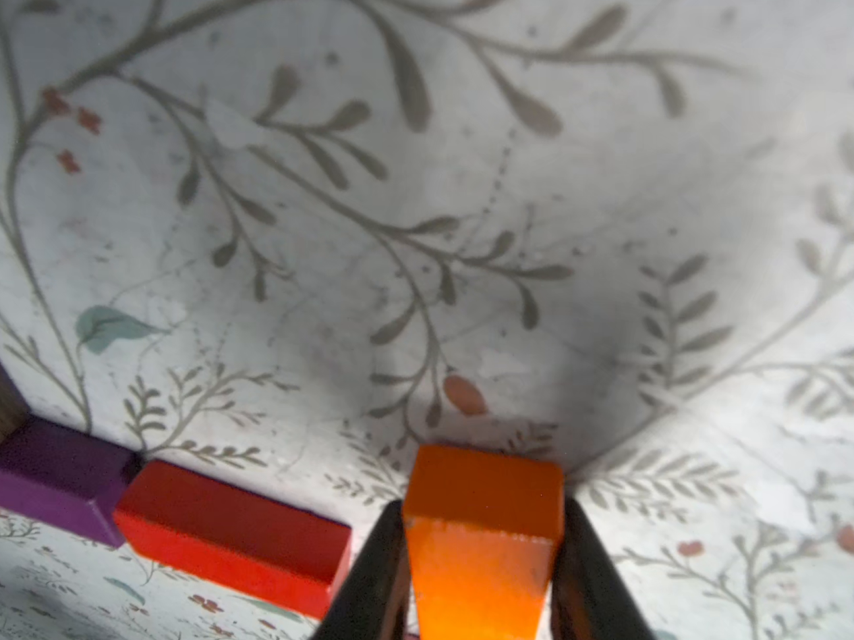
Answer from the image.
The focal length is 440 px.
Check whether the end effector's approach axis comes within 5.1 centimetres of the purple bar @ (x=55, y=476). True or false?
false
